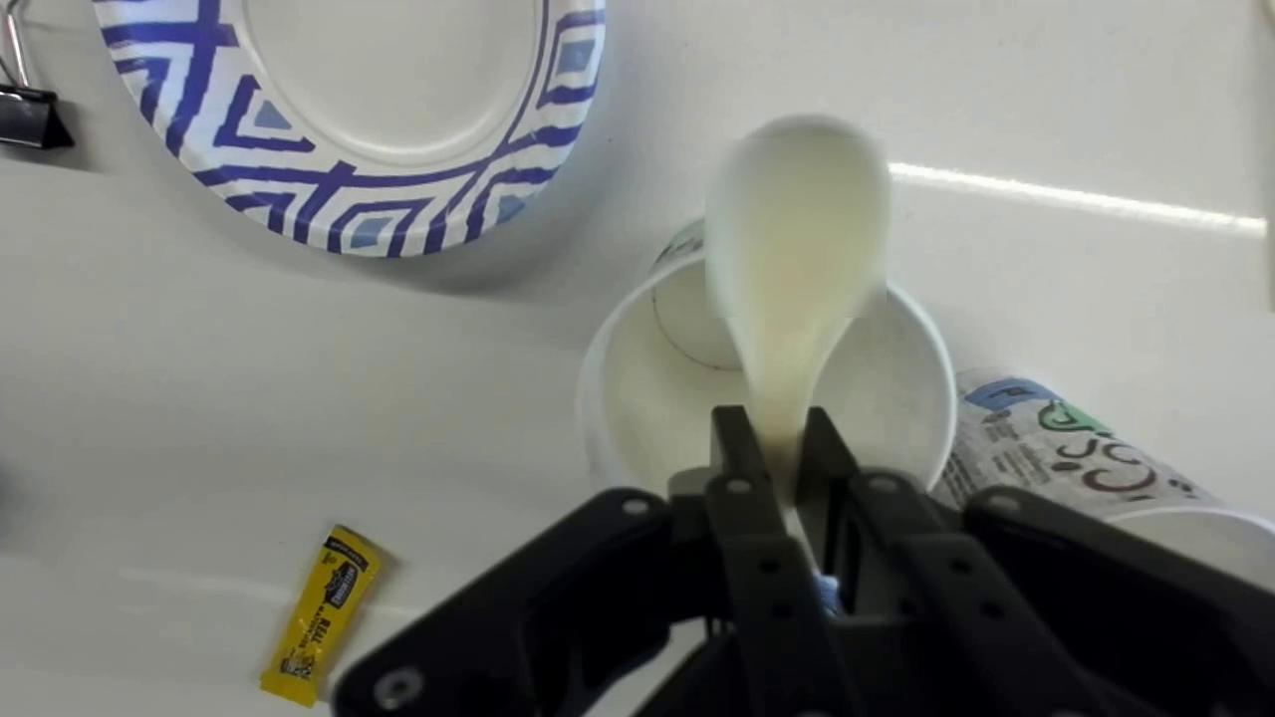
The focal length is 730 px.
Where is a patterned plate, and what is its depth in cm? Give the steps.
Pixel: (267, 106)
Edges: (153, 128), (580, 128)
Size in the image = 580 - 153 = 427 px
Actual size ~ 13.1 cm
Depth = focal length * actual size / size in the image = 730 * 13.1 / 427 = 22.4 cm
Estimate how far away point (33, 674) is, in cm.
37.5
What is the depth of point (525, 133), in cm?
23.2
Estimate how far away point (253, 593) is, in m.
0.345
